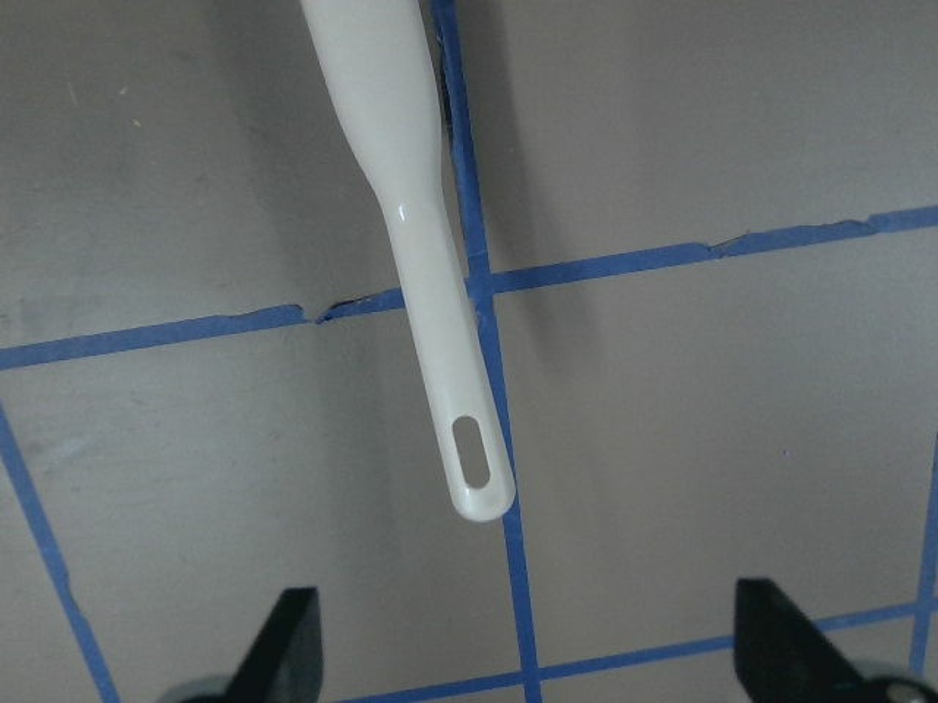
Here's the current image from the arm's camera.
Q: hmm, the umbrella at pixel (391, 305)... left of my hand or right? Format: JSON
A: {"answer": null}
Q: Which way, and how far, should the hand shift sideways to be centered on the brush handle at pixel (440, 366), in millimeters? Format: JSON Count left as positive.
A: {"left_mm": 24}
